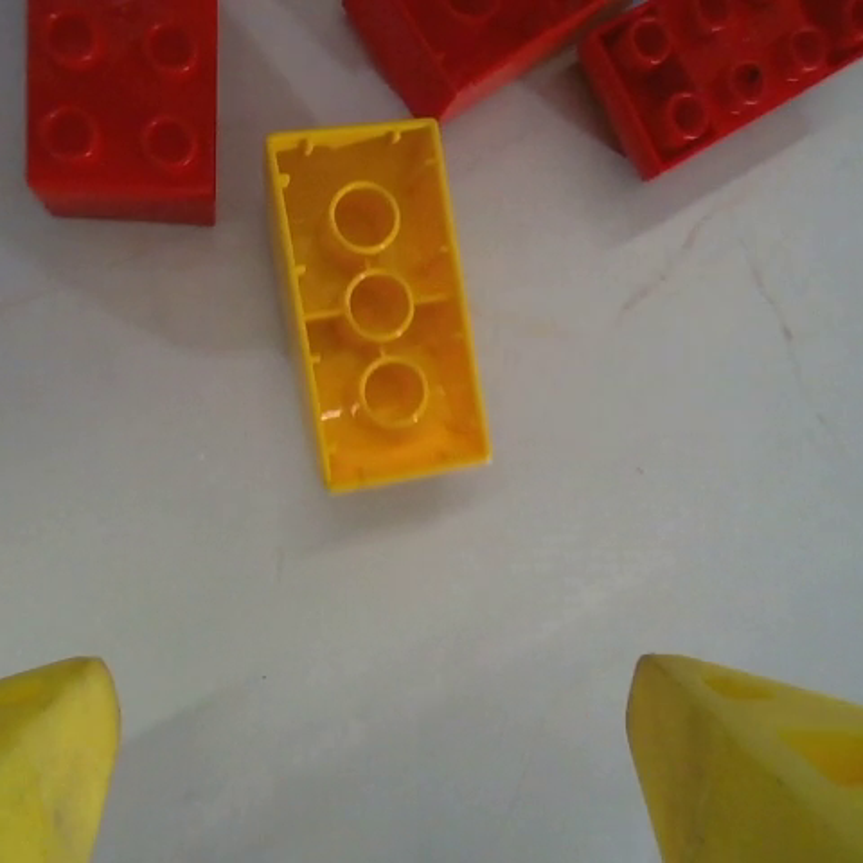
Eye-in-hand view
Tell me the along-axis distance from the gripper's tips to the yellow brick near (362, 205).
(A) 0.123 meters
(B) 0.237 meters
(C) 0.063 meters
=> (C) 0.063 meters
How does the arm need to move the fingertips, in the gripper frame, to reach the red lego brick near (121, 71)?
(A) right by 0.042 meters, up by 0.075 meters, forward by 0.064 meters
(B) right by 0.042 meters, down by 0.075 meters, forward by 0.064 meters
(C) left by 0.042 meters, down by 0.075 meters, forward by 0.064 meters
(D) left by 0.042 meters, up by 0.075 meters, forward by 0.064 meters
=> (D) left by 0.042 meters, up by 0.075 meters, forward by 0.064 meters
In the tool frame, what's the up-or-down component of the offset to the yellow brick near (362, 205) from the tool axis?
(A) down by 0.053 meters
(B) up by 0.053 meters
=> (B) up by 0.053 meters
